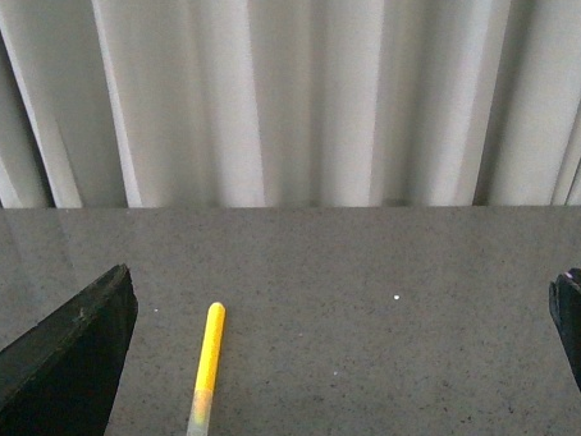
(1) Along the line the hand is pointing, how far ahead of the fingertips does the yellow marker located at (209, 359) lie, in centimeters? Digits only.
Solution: 22.2
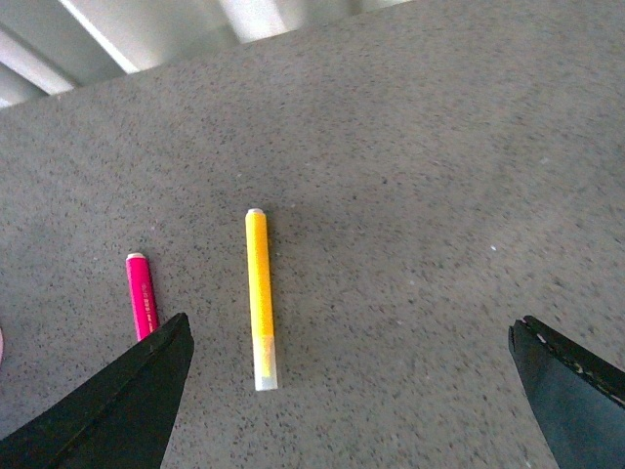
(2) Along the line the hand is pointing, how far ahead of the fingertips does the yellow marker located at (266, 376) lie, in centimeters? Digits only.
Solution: 10.9
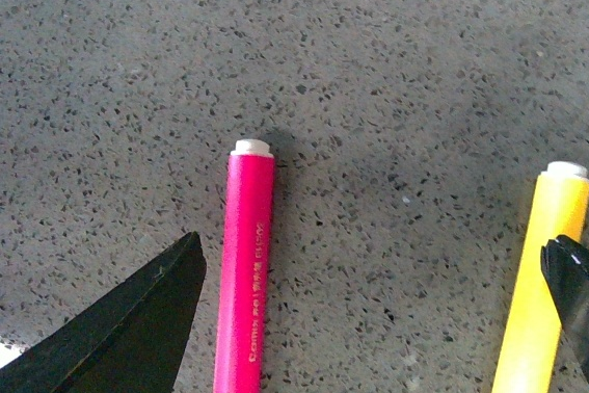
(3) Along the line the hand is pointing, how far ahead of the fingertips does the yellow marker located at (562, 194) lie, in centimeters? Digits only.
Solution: 2.9
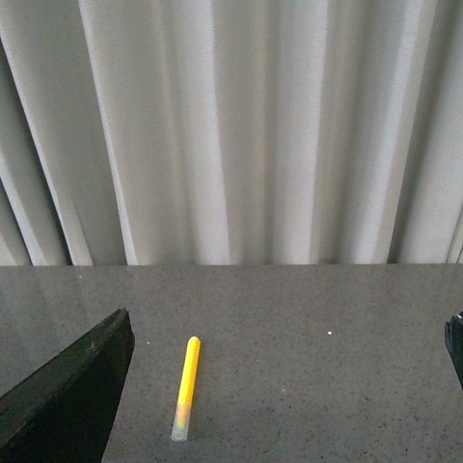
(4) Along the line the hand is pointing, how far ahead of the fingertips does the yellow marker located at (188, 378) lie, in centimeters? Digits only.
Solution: 22.5
